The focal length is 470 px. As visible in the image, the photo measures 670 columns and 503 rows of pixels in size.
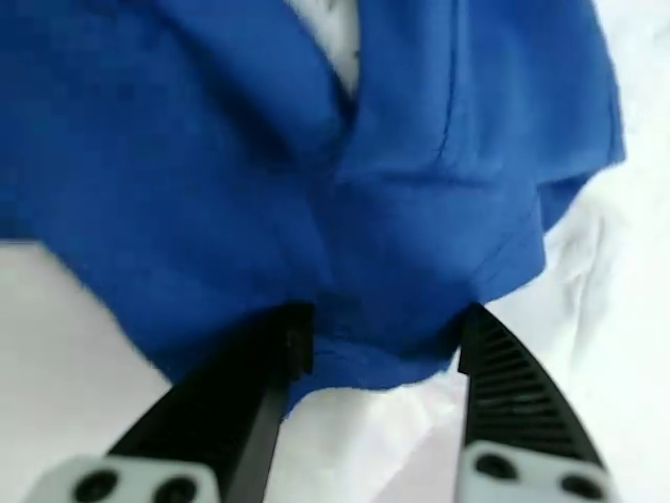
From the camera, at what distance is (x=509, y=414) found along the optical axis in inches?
3.49

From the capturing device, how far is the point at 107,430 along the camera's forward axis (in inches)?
6.08

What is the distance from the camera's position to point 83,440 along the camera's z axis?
0.16 meters

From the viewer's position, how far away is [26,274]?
0.14 m

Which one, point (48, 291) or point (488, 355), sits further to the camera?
point (48, 291)

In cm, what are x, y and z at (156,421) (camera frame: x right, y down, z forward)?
(-3.3, 3.2, 8.9)

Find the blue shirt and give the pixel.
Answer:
[315, 178]

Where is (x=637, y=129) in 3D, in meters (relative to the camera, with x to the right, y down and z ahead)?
(0.077, -0.031, 0.121)

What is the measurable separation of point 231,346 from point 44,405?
3.32 inches

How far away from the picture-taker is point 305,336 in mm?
120

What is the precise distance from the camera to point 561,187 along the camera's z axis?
0.378 ft

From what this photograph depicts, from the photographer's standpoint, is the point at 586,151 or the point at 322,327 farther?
the point at 322,327

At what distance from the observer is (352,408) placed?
13.9 cm

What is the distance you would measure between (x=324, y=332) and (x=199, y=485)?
0.194 ft

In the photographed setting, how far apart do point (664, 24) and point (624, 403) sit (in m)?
0.11

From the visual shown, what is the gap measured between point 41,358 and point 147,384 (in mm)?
33

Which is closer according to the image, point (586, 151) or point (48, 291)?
point (586, 151)

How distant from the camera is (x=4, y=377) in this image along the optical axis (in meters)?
0.15
